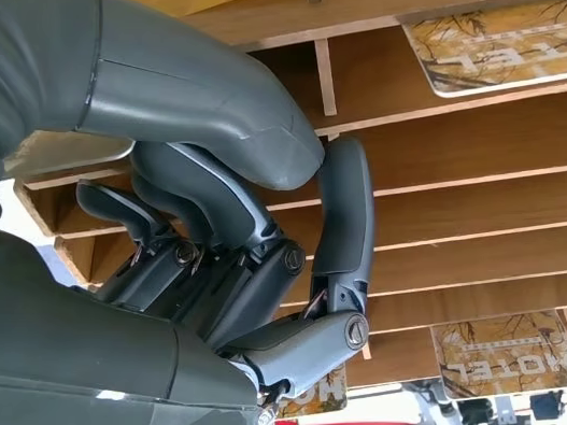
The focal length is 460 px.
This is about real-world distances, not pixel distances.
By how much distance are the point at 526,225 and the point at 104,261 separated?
170 mm

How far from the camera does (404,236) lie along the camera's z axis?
0.178 metres

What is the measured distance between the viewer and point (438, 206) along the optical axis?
0.592ft

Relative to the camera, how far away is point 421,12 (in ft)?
0.393

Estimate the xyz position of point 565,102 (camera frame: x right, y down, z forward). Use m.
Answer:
(0.103, -0.040, 0.163)

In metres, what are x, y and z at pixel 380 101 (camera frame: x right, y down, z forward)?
(0.030, -0.034, 0.144)

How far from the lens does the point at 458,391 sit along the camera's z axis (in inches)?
7.14

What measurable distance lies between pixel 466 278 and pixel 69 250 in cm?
16.0

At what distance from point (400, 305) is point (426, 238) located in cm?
5.2

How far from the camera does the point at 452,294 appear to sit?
213 millimetres

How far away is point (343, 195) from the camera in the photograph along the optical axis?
0.482ft

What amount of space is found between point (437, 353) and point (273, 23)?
151 millimetres

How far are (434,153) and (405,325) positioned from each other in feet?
0.289

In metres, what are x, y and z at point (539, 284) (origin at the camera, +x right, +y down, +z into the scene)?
(0.119, 0.034, 0.205)

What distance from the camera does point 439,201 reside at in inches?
7.14

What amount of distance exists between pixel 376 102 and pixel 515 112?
0.060m

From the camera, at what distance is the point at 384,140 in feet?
0.557

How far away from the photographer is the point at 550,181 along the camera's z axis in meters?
0.176
